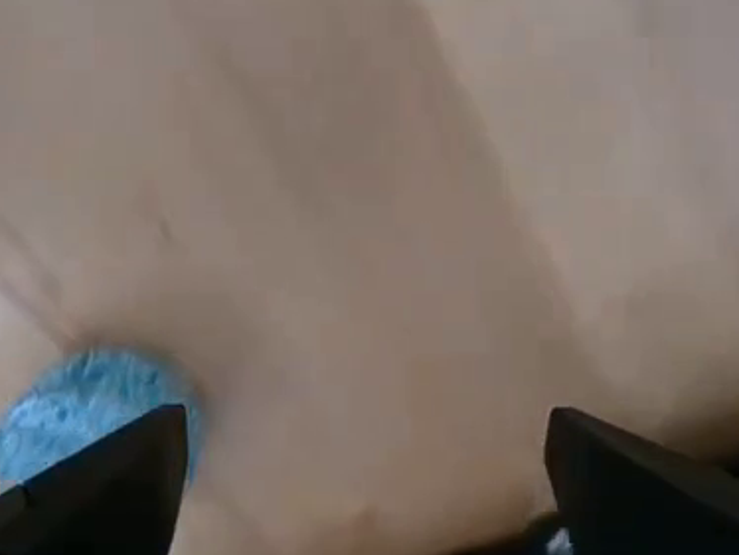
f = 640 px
L/R of the blue round candle at (89, 419) w.r.t. gripper - Left.
fingers to the blue round candle at (89, 419) forward along the approach axis - 7 cm.
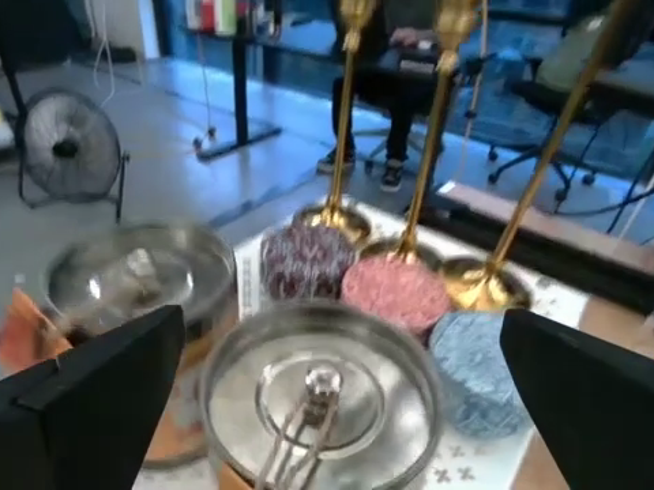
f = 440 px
fingers to the silver lidded tin at (316, 388) forward along the approach axis - 5 cm.
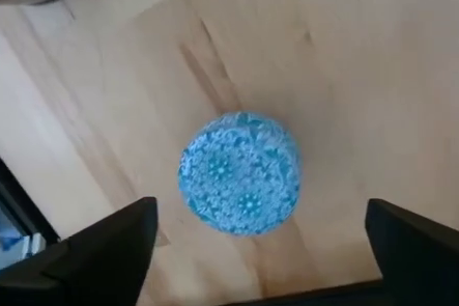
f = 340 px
fingers to the small round blue candle forward along the approach axis - 4 cm.
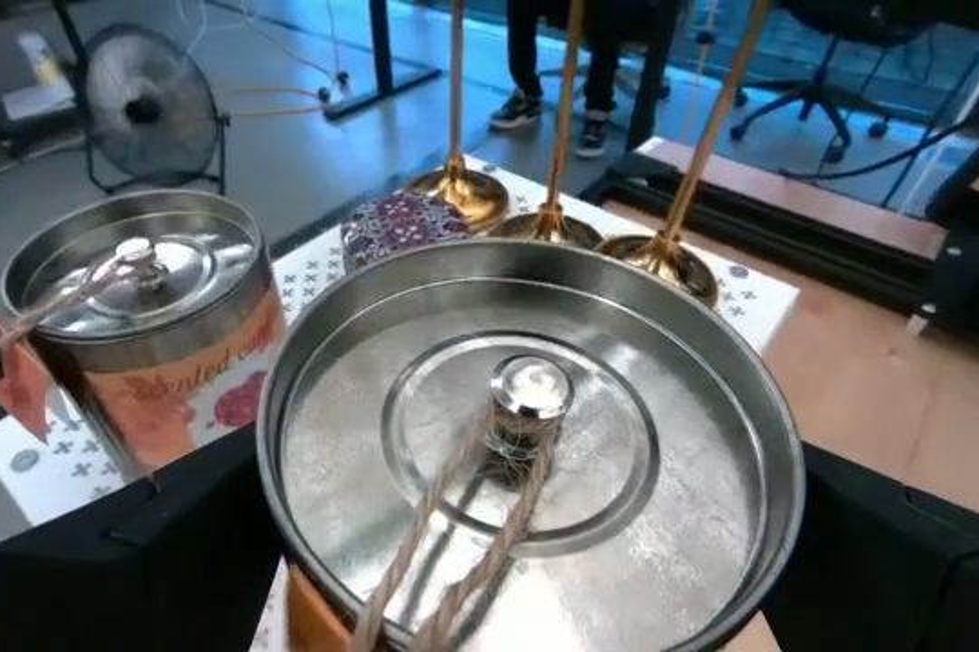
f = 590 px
fingers to the orange label at (149, 410) forward along the approach axis - 6 cm.
